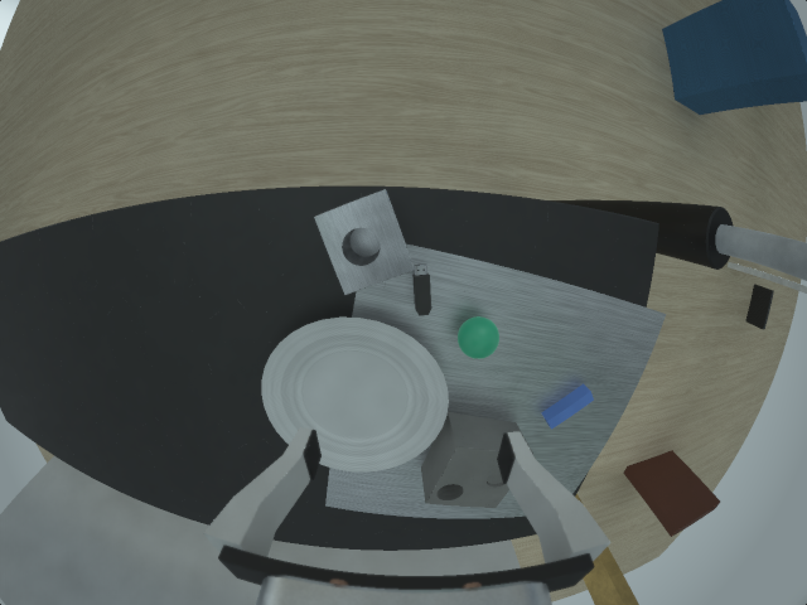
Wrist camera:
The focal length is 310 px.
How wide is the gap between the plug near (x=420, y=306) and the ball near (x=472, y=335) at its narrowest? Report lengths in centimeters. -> 3cm
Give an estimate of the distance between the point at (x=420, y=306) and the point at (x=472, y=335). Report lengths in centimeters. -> 5cm
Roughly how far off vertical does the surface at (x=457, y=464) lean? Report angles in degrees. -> 89°
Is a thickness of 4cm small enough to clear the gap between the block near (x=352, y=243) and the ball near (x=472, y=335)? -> yes
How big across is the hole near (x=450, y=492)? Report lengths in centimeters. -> 3cm
